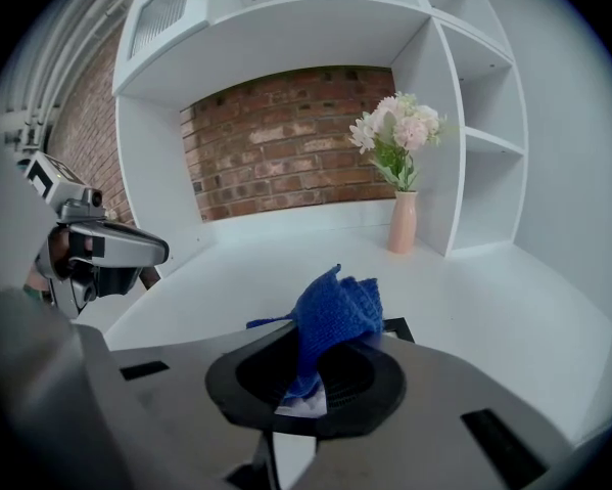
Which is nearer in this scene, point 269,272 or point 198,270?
point 269,272

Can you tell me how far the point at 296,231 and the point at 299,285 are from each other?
0.873 ft

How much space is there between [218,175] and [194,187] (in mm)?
128

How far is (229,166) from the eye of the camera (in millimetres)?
500

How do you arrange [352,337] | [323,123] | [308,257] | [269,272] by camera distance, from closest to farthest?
[352,337] < [269,272] < [308,257] < [323,123]

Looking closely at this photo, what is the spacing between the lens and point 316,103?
400mm

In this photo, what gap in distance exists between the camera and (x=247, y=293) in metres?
0.264

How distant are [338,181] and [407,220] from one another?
30.0 cm

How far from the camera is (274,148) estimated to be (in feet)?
1.546

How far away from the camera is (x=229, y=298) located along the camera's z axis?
0.835 feet

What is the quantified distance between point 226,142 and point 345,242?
534 millimetres

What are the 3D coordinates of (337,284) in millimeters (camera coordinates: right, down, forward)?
(18, 23, 85)

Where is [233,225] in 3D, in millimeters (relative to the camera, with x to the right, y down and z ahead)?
(-252, -68, 511)

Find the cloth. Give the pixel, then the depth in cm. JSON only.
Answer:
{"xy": [334, 311], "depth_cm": 7.8}

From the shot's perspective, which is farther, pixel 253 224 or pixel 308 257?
pixel 253 224

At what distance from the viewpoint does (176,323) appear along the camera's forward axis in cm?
20.3

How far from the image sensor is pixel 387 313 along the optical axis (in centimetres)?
18.1

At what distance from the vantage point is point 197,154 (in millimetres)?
483
